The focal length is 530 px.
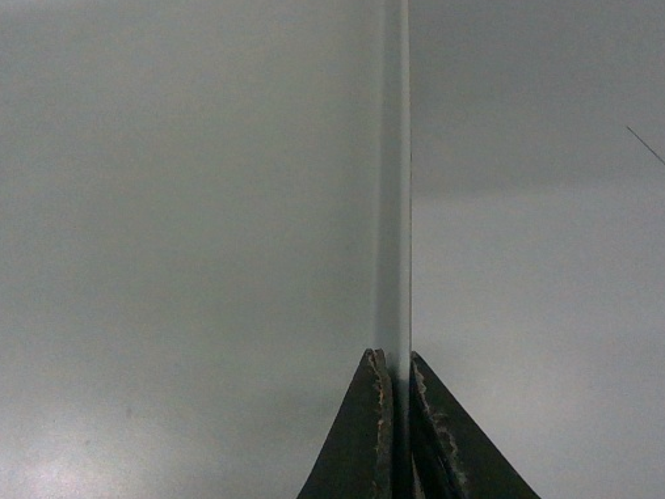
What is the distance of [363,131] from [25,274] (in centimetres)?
9.8

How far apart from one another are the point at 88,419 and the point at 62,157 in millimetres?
84

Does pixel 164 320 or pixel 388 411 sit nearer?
pixel 388 411

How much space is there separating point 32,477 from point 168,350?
3.8 centimetres

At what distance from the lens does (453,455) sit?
7.1 centimetres

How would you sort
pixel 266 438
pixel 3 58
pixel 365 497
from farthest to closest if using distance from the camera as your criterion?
pixel 3 58 → pixel 266 438 → pixel 365 497

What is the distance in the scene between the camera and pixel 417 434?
80mm

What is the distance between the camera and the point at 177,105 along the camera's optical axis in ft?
0.52

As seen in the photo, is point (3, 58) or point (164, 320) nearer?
point (164, 320)

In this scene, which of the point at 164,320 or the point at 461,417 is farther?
the point at 164,320

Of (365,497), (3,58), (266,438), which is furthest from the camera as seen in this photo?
(3,58)

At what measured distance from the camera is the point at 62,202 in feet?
0.49

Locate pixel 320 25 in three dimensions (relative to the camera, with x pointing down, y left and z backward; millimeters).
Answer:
(-69, 3, -161)

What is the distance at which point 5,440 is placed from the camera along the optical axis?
0.12 meters

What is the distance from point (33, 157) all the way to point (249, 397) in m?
0.11

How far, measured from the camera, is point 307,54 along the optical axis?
0.16 meters

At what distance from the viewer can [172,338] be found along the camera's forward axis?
122mm

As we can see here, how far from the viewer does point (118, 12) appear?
0.18 meters

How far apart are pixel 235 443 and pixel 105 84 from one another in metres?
0.12

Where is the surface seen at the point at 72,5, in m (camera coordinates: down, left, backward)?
(-0.088, 0.093, -0.189)

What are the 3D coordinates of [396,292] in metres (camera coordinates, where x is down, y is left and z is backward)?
(0.009, -0.013, -0.109)

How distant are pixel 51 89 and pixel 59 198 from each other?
0.05 m

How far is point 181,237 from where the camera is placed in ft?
0.44
